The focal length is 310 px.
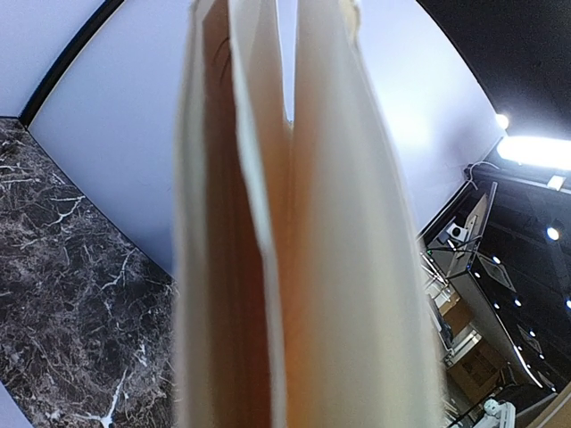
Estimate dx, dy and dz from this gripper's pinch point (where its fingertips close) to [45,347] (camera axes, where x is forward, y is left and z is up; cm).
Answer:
(18.9, 29.2, -11.0)

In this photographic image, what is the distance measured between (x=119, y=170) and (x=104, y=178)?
0.162 feet

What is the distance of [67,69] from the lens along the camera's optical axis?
0.610m

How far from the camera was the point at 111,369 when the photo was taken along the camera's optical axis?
0.344 metres

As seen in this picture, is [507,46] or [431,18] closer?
[431,18]

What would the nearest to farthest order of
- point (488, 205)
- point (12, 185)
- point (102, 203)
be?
point (12, 185)
point (488, 205)
point (102, 203)

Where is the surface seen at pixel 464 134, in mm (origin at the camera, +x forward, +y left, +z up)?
(709, -508, 222)

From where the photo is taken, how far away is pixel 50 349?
0.284m

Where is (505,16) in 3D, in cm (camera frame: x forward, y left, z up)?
(168.9, -191.2, 167.3)

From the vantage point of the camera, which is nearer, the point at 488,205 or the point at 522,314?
the point at 488,205

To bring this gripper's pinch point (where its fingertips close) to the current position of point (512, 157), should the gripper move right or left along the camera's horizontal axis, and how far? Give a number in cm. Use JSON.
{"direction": "right", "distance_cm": 52.7}

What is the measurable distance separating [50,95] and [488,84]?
10.627 feet

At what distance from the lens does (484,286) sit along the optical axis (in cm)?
502.7

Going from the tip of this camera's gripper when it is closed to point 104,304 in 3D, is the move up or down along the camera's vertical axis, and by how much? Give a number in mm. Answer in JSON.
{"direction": "down", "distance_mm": 92}

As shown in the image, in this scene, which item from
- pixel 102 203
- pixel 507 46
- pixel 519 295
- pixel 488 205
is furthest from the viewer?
pixel 519 295

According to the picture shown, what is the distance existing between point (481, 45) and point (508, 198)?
2.126 m

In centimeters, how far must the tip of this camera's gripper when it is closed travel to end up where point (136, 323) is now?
46.2

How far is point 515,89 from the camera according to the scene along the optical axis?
2162mm

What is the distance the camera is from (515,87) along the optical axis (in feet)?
7.045

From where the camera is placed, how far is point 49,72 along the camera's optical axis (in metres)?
0.581

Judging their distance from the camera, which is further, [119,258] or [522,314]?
[522,314]

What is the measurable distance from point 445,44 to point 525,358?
648.6 centimetres

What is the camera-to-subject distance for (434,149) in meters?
0.716

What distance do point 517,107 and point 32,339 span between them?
139.47 inches

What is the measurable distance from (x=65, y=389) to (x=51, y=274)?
0.624 feet

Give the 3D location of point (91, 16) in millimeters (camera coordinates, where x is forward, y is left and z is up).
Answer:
(560, 471, 503)

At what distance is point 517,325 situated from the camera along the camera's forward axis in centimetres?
446.2
